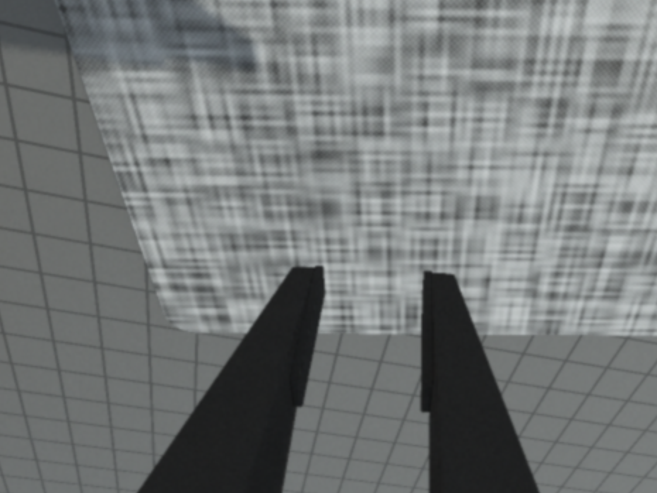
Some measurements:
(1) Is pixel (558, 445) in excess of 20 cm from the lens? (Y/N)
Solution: Y
